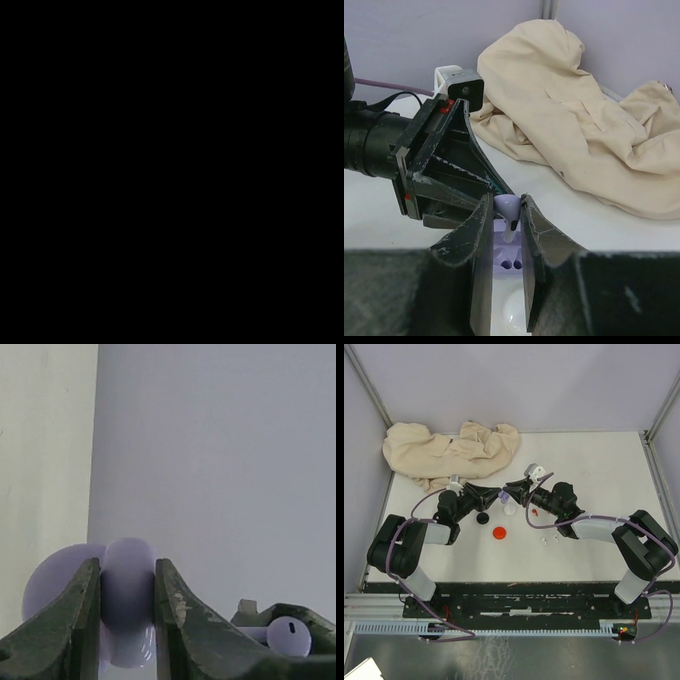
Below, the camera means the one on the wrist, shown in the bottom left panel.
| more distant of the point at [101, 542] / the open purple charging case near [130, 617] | point at [101, 542] |
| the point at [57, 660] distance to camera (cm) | 7 |
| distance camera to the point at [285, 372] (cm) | 82 |
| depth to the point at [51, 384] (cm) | 52 |
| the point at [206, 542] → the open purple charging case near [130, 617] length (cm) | 69 |
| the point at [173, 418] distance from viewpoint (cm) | 83 |
